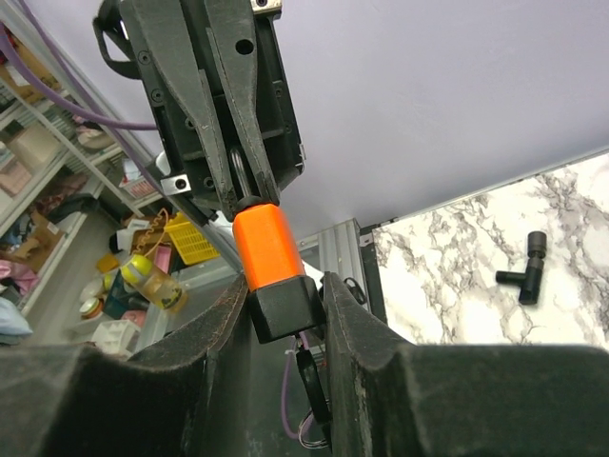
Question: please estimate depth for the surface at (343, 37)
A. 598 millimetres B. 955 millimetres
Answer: A. 598 millimetres

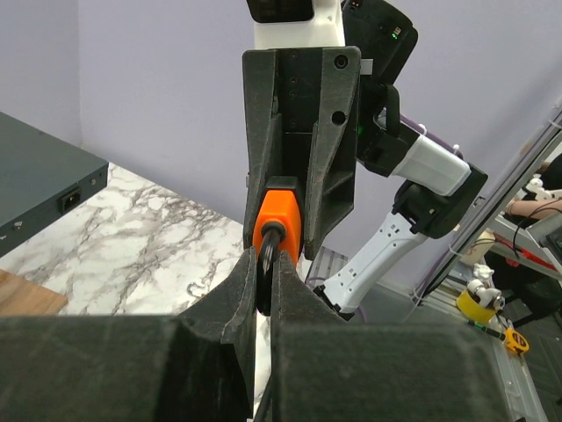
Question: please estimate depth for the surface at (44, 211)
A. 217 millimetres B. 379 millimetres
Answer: B. 379 millimetres

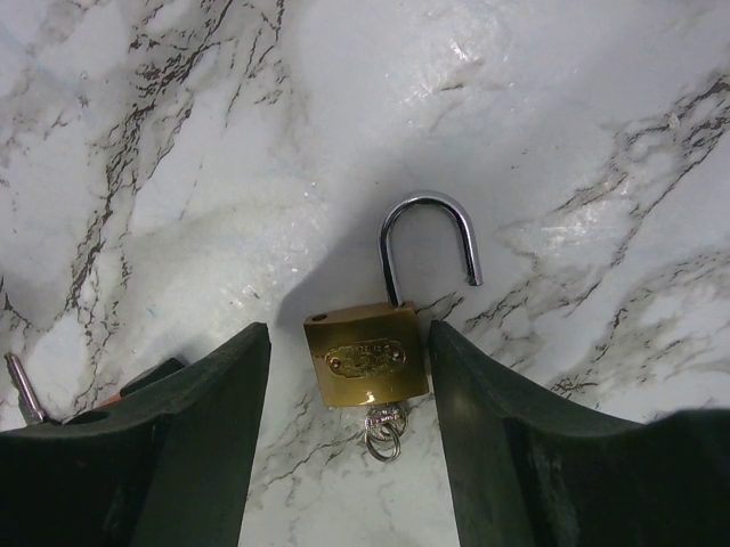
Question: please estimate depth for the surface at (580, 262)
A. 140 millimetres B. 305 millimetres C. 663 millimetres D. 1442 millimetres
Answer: A. 140 millimetres

